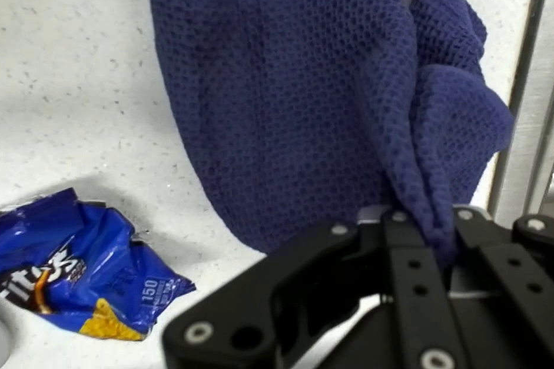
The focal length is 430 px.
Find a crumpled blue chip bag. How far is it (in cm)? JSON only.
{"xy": [90, 268], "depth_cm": 25.5}
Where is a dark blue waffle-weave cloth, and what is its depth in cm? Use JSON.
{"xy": [302, 93], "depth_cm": 18.6}
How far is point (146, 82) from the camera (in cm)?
24.4
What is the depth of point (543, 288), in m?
0.087
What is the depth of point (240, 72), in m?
0.193
